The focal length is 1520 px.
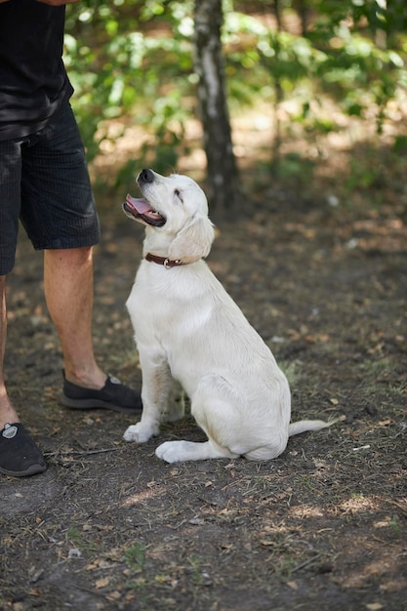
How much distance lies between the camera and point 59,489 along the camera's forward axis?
6484 mm

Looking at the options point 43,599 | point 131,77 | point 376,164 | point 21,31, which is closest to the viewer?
point 43,599

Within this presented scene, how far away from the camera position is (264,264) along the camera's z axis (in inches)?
476

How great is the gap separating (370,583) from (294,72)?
7858 mm

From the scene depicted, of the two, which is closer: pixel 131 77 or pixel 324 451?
pixel 324 451

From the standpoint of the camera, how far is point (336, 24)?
11641 millimetres

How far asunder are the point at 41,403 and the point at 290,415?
65.7 inches

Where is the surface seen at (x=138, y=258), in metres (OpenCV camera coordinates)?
(-0.53, -0.39, 12.39)

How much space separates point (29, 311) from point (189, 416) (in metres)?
3.30

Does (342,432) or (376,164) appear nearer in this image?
(342,432)

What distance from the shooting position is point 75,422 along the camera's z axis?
308 inches

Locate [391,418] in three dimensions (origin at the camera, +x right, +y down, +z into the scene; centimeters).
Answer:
(93, 56, 754)

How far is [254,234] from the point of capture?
512 inches

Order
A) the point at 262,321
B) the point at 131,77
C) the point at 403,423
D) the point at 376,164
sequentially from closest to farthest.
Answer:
the point at 403,423
the point at 262,321
the point at 131,77
the point at 376,164

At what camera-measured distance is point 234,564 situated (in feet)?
17.8

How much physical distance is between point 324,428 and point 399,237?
5.78m

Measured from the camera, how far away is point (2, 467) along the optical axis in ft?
22.1

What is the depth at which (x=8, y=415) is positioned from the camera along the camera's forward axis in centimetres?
702

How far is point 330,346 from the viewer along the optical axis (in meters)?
9.42

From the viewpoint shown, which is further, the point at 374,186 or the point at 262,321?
the point at 374,186

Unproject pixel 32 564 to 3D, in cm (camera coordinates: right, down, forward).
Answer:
(-62, 94, 552)

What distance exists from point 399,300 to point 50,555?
5.64 meters

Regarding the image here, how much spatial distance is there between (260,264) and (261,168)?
9.65ft
